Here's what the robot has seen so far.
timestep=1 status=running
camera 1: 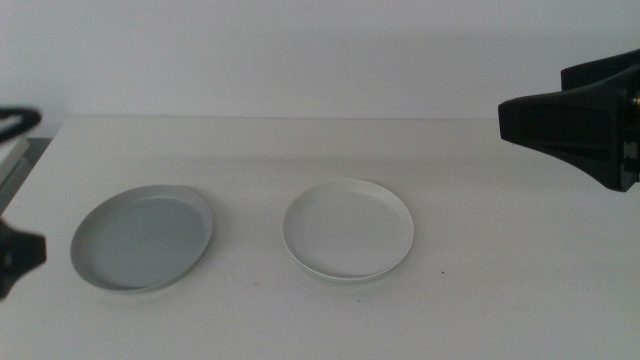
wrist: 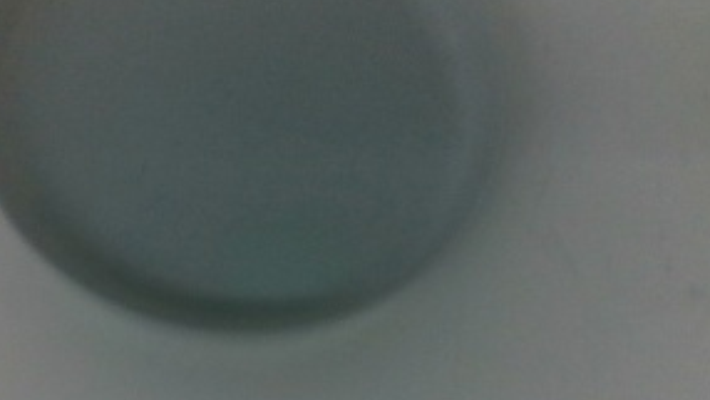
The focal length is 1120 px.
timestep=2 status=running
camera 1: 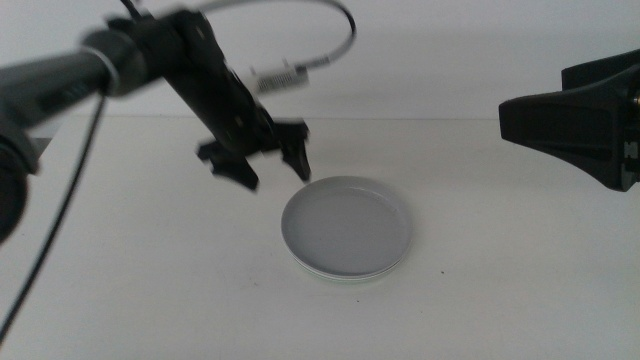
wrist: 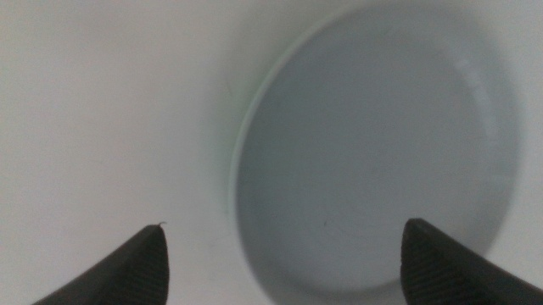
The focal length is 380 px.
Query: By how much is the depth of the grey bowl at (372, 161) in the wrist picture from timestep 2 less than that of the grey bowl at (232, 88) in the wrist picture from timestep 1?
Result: 16.8 cm
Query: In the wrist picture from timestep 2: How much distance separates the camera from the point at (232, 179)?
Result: About 20.1 cm
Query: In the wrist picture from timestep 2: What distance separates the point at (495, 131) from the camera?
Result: About 26.2 cm
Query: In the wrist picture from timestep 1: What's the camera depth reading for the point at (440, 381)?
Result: About 36.2 cm
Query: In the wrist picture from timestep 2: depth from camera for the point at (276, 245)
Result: About 21.6 cm
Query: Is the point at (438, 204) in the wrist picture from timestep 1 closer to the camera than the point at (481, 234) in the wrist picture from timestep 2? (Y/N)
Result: N
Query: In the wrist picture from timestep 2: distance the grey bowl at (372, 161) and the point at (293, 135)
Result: About 5.4 cm
